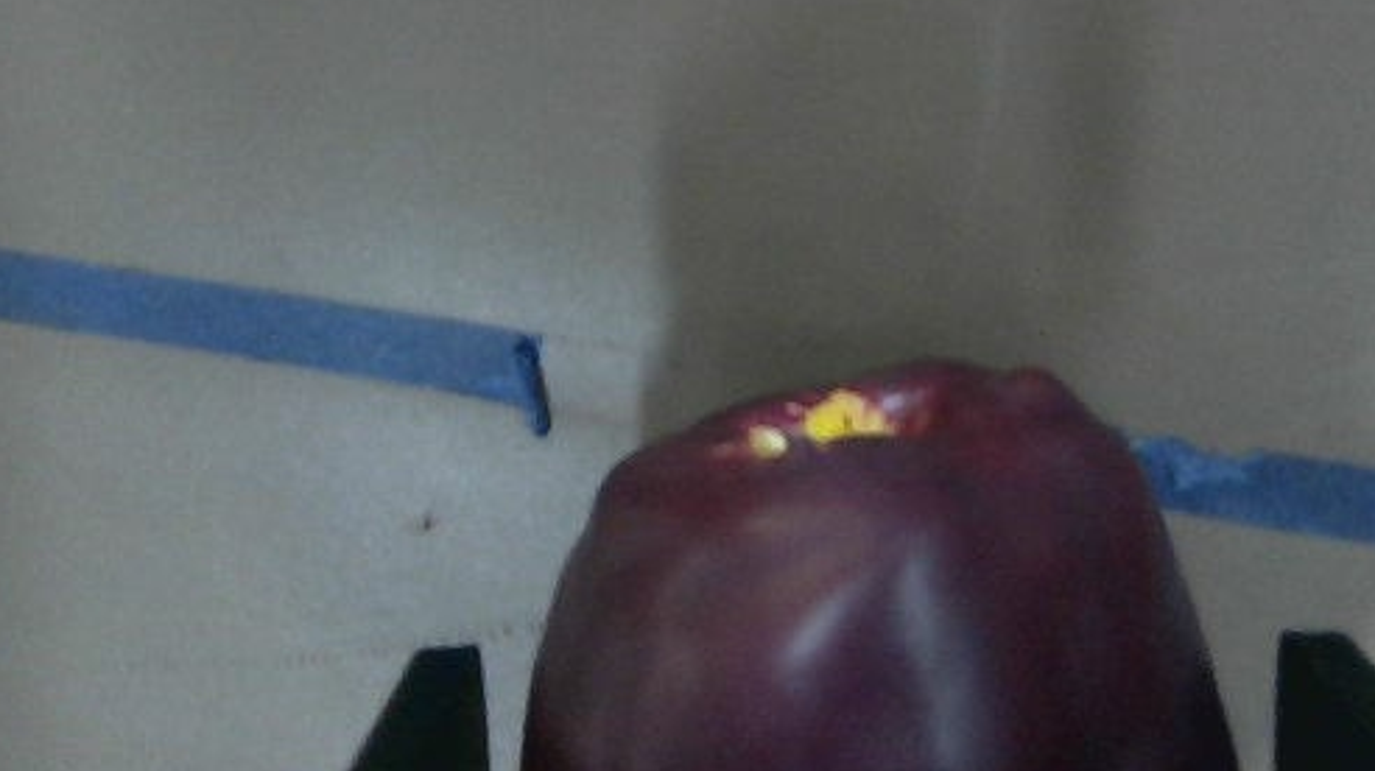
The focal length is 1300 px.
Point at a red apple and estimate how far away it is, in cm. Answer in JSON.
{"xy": [873, 627], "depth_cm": 10.7}
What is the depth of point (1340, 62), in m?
0.146
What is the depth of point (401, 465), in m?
0.173
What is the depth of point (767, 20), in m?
0.154
